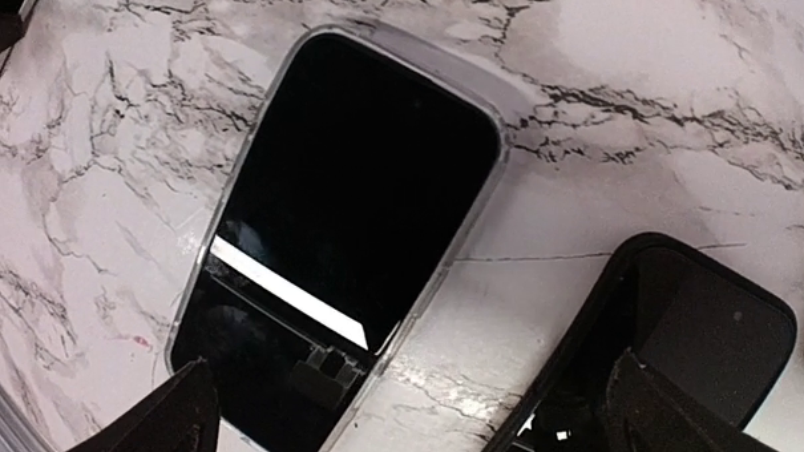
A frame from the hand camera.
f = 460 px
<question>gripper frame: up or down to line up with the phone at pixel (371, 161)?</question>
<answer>up</answer>
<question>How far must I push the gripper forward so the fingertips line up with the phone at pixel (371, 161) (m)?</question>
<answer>about 0.059 m</answer>
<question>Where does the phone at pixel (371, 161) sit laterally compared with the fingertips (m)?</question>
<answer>0.012 m to the left</answer>
